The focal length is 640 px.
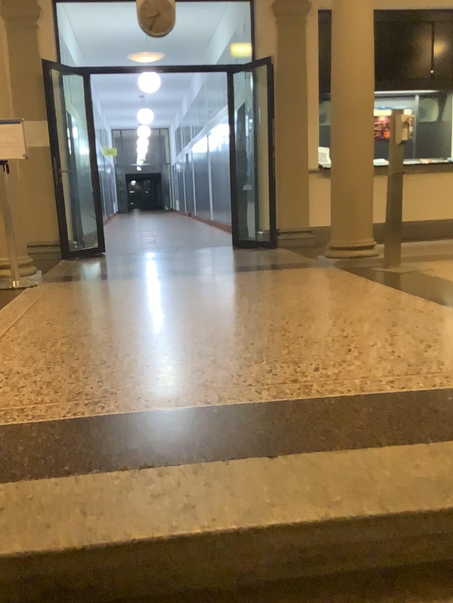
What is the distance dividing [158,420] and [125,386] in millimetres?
399

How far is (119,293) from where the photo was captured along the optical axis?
4549 mm

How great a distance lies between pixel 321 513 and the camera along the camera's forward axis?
4.62 feet

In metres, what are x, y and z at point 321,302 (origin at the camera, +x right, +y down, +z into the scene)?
(0.58, 0.01, 3.94)

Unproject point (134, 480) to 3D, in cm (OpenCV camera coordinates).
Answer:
(-23, 46, 161)

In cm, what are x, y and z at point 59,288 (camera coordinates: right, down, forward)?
(-130, -11, 497)

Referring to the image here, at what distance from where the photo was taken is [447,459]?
1.65 meters

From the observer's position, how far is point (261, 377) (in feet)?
8.00

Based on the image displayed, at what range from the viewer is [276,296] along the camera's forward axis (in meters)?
4.21

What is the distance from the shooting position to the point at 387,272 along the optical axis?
197 inches

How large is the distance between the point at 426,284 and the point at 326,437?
9.26ft

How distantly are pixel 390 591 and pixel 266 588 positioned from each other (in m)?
0.27

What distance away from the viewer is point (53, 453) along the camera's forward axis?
1792 millimetres

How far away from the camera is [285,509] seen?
56.1 inches

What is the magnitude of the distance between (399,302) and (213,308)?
112 centimetres

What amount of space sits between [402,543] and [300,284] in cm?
326

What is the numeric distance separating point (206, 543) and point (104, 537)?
22cm

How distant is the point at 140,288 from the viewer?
187 inches
